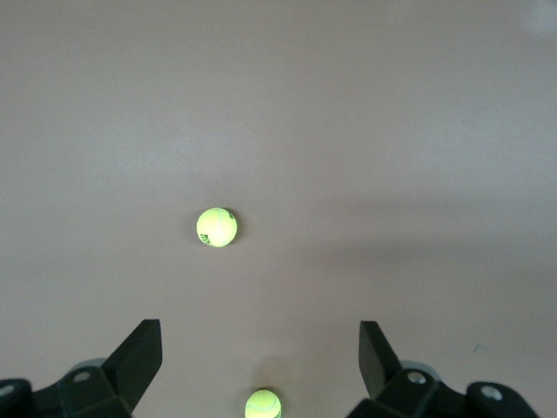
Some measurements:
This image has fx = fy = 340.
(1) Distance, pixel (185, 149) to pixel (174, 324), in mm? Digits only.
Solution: 330
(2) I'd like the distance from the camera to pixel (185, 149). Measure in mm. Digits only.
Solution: 603
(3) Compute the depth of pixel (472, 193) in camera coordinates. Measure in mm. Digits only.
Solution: 611
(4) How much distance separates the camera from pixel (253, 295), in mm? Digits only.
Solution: 634
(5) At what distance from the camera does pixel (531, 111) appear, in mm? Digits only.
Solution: 595
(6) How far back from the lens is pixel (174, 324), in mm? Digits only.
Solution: 641
